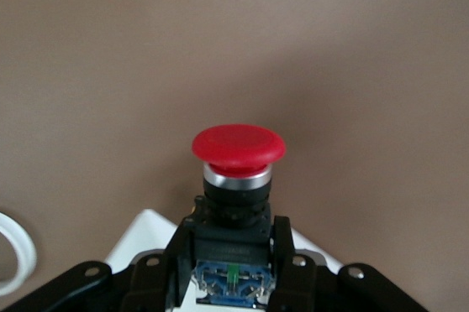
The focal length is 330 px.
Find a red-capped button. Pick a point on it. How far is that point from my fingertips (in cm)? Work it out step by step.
Where the fingertips would meet: at (237, 236), depth ≈ 16.4 cm
Red-capped button: at (236, 150), depth ≈ 13.4 cm
Ahead = object depth − fingertip depth = 13.4 − 16.4 = -3.0 cm
Right of the fingertips ≈ 0.2 cm
Down from the fingertips ≈ -4.7 cm
Straight-line distance = √(ahead² + right² + down²) = √((-3.0)² + 0.2² + (-4.7)²) = 5.6 cm
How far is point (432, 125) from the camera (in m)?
0.468
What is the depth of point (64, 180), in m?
0.529
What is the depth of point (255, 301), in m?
0.149
